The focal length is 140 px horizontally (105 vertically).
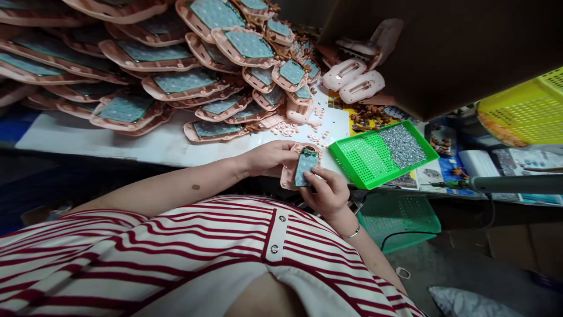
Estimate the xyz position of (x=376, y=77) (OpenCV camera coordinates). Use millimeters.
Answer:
(221, -259, 343)

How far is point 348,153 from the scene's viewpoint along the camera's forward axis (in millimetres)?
326

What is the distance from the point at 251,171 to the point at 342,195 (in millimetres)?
150

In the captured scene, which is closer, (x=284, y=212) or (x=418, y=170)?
(x=284, y=212)

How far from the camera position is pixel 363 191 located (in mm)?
450

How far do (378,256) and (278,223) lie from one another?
0.723 ft

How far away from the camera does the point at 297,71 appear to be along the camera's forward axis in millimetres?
275

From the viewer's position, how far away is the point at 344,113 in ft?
1.239

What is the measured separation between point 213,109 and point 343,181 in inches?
10.67

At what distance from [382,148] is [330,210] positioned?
25.5 cm

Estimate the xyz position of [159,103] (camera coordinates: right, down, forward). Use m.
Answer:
(-0.229, -0.134, 0.258)

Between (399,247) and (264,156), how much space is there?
0.715 meters

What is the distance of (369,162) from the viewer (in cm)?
33.3

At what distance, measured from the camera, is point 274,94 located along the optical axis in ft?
0.944

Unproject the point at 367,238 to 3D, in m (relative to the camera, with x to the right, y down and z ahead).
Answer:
(0.152, 0.196, 0.263)

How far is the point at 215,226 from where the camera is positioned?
16.2 centimetres

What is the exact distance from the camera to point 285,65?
0.860 ft

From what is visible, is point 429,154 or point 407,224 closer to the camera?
point 429,154

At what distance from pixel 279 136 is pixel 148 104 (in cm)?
24.1

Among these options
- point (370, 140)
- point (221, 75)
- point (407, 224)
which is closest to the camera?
point (221, 75)

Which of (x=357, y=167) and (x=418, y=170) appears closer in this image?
(x=357, y=167)

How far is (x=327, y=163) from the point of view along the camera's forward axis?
32.9 centimetres

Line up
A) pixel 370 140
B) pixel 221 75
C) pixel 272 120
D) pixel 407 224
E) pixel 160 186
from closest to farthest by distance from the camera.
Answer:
1. pixel 160 186
2. pixel 221 75
3. pixel 272 120
4. pixel 370 140
5. pixel 407 224
